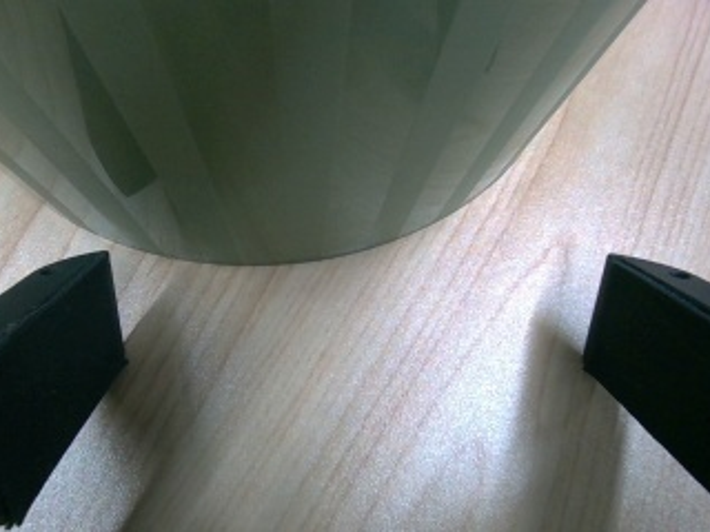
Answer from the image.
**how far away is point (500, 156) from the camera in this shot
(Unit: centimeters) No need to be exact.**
Approximately 10 centimeters

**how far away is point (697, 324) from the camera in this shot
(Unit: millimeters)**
Approximately 69 millimeters

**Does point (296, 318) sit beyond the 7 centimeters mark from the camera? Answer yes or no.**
Yes

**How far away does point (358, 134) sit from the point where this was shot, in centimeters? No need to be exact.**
Approximately 7 centimeters

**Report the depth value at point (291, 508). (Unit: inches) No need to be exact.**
Approximately 3 inches

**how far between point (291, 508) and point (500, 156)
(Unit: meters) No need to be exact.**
Approximately 0.08 meters

